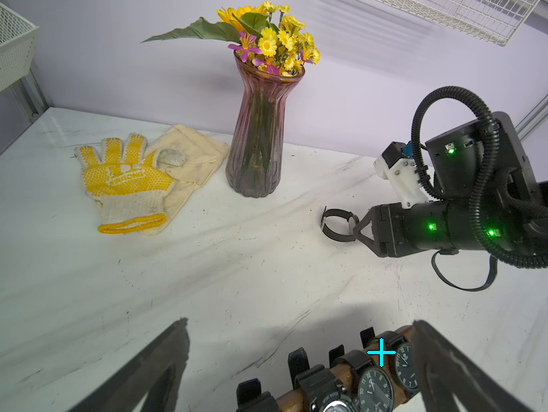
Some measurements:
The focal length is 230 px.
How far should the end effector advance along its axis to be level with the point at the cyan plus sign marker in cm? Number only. 8.7
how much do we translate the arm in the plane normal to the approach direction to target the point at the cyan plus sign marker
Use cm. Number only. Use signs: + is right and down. [8.2, 15.0]
